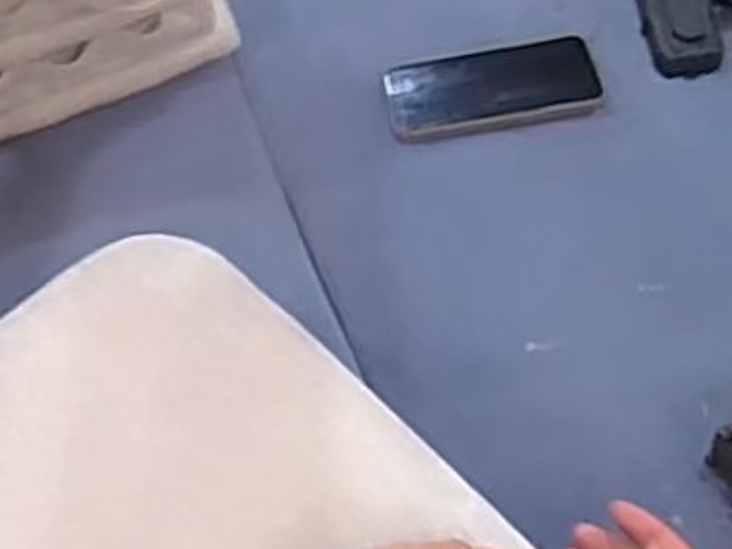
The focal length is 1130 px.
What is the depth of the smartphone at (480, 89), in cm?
84.9
